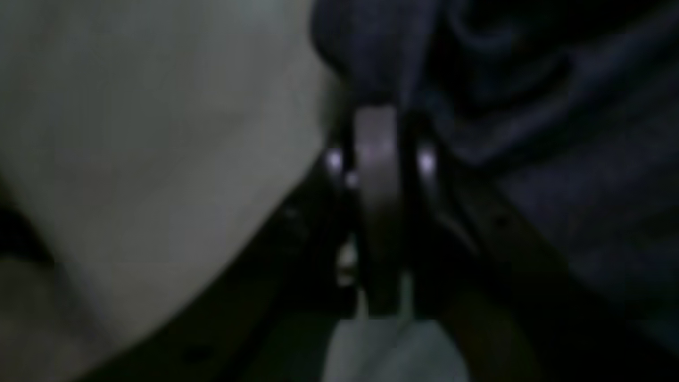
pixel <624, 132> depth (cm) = 13
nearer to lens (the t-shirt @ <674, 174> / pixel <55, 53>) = t-shirt @ <674, 174>
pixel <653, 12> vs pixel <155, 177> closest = pixel <653, 12>
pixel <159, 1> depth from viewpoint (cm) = 20
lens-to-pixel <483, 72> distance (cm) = 14
